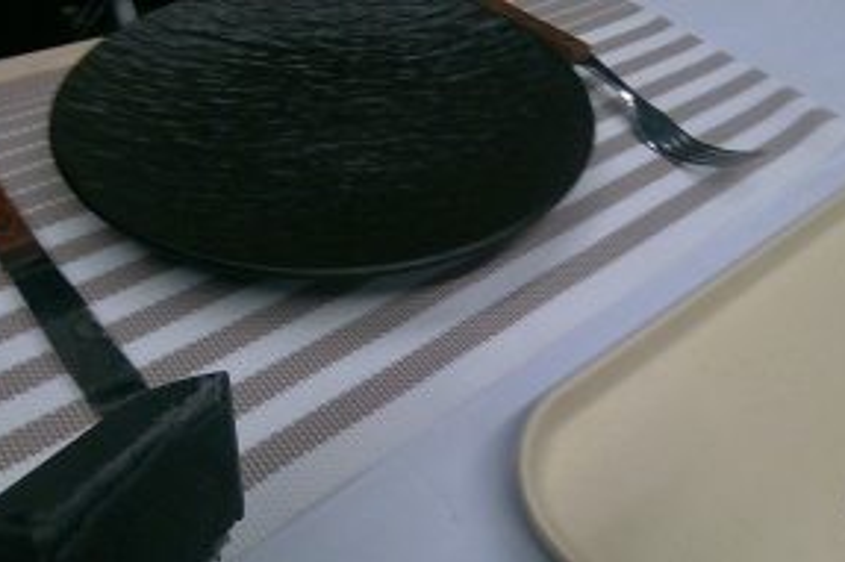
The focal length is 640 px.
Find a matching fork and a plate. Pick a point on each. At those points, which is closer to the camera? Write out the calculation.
Matching fork: at (663, 136), depth: about 30.1 cm
Plate: at (307, 139), depth: about 26.1 cm
Depths: 26.1 < 30.1
Answer: plate
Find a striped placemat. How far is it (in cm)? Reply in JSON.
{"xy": [354, 360], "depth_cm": 20.5}
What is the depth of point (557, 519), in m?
0.176
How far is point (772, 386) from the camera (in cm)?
21.3
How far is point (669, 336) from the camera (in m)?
0.216
